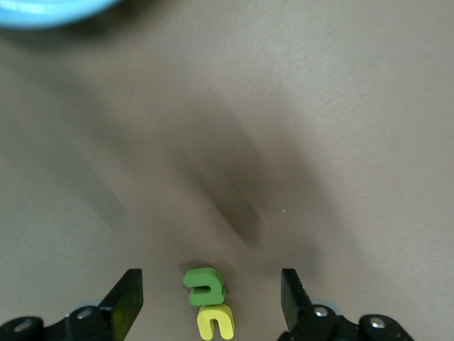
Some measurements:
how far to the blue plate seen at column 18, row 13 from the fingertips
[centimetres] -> 16.5
